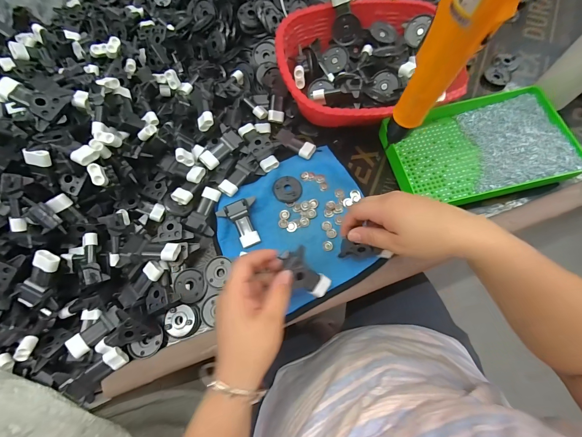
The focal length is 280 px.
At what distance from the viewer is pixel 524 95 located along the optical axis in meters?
0.427

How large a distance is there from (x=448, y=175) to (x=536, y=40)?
0.354 meters

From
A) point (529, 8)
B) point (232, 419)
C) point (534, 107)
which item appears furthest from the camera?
point (529, 8)

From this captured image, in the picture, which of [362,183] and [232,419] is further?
[362,183]

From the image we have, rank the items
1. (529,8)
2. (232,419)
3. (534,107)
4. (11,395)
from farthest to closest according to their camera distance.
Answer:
(529,8), (534,107), (11,395), (232,419)

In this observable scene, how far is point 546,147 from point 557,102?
0.093 meters

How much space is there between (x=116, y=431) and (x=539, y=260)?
507 mm

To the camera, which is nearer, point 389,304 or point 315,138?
point 315,138

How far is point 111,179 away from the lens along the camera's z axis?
0.360 meters

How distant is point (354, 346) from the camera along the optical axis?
375mm

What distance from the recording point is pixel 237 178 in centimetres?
41.1

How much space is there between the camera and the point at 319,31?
1.376 ft

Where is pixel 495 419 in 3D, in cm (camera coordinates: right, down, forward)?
(16.1, 15.8, 22.1)

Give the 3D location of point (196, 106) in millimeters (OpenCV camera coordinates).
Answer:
(-133, -157, 396)

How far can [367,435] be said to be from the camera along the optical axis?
0.857 ft

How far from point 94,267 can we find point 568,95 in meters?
0.691

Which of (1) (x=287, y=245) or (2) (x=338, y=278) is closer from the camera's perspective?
(2) (x=338, y=278)

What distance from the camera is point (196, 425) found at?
0.241m

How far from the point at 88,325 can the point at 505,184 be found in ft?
1.891

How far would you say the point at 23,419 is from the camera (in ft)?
0.995

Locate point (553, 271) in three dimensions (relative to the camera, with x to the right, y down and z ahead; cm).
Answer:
(23.7, 4.7, 25.3)

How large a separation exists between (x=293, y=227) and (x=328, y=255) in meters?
0.064

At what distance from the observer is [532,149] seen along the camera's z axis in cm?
39.4
